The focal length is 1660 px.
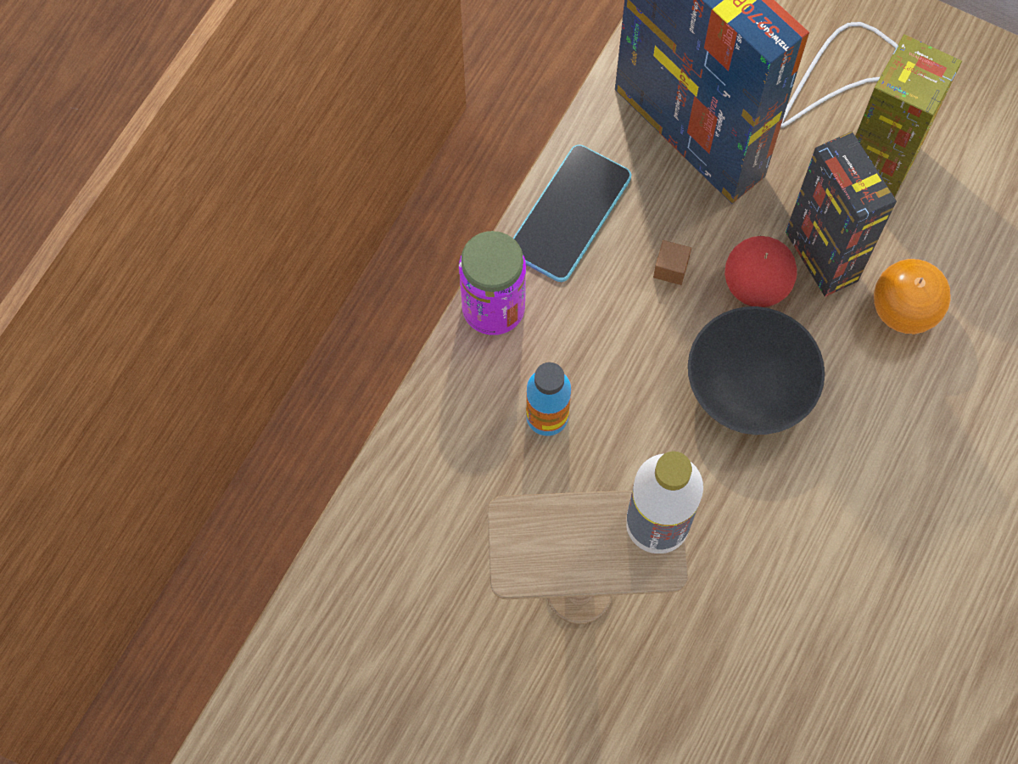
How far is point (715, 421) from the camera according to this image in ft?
5.771

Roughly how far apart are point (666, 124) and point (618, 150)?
6.3 cm

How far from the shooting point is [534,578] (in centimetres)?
150.1

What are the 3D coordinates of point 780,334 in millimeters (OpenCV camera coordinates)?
(290, -51, 1769)

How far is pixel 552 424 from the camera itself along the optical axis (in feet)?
5.640

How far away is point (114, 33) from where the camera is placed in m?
2.880

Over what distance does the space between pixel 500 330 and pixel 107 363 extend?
0.491 m

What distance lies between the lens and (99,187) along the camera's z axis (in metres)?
1.725

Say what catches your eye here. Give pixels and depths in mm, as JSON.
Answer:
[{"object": "phone", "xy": [571, 212], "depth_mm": 1836}]

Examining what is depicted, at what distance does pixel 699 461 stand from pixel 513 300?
0.848 feet

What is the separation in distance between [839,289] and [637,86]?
0.317 metres

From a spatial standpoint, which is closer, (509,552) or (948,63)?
(509,552)

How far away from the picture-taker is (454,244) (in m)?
2.737

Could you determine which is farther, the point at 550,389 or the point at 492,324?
the point at 492,324

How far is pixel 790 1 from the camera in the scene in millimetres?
1940

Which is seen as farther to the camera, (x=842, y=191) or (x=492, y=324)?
(x=492, y=324)

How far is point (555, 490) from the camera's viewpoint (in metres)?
1.733

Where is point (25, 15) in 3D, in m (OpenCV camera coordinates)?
(-0.843, -0.639, 2.893)
